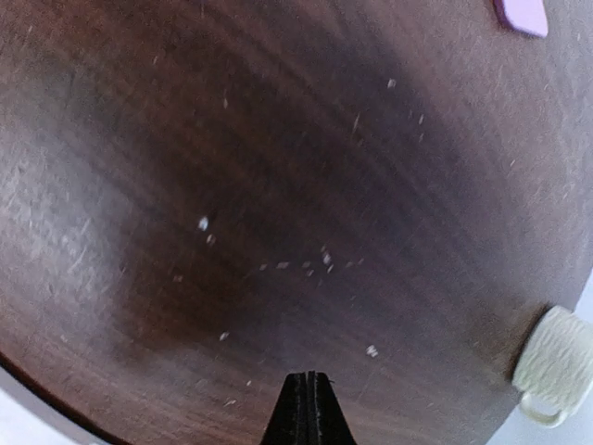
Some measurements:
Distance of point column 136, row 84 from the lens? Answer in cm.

8.1 centimeters

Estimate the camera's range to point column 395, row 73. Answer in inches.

4.6 inches

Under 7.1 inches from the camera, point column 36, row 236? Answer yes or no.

Yes

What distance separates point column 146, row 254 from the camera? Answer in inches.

3.7 inches

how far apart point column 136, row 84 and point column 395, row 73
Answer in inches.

3.8 inches

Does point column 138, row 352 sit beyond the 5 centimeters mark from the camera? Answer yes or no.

Yes

